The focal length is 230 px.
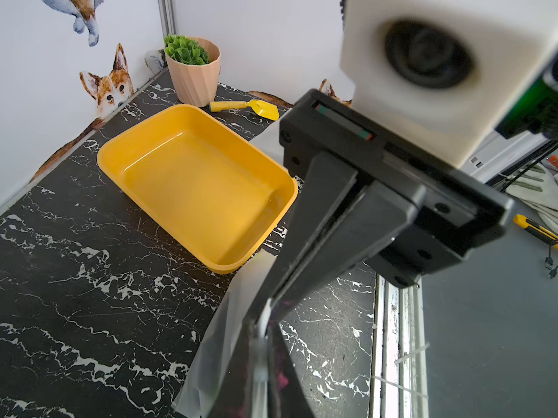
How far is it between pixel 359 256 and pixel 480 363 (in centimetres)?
54.3

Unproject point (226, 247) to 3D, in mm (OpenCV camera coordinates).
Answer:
(-104, 70, 445)

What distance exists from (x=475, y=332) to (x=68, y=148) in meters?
0.923

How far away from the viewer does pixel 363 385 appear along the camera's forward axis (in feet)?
1.292

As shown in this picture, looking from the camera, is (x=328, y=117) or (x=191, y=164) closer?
(x=328, y=117)

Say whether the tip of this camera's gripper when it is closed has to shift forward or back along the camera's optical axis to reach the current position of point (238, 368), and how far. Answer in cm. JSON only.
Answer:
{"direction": "back", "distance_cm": 2.5}

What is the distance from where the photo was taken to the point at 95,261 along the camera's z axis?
383mm

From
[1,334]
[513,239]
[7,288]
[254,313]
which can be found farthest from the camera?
[513,239]

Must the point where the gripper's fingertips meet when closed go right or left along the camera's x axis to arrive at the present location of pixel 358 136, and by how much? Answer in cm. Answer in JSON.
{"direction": "right", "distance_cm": 4.2}

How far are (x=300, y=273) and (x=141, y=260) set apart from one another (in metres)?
0.405

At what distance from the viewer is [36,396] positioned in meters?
0.289

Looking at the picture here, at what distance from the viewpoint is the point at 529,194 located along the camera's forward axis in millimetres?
689

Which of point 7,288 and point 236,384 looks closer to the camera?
point 236,384

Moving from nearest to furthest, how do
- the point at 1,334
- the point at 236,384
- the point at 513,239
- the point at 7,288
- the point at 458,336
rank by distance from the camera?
1. the point at 236,384
2. the point at 1,334
3. the point at 7,288
4. the point at 458,336
5. the point at 513,239

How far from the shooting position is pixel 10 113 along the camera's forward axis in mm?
367

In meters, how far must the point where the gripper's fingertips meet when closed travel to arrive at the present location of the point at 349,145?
0.084

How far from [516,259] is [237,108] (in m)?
0.779

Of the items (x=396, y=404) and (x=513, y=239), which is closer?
(x=396, y=404)

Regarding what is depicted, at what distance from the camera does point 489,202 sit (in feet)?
0.316

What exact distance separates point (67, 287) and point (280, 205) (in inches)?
15.53

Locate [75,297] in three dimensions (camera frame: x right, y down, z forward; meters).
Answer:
(-0.326, 0.133, 0.352)

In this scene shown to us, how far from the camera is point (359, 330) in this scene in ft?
1.429

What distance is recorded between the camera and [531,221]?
2.152ft

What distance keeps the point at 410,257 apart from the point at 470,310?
1.692 ft

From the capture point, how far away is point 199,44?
1.887ft

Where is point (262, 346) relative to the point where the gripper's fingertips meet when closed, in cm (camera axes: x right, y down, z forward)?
(0.1, -0.3, -1.3)

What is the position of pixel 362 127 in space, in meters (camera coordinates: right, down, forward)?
(0.038, -0.035, 0.110)
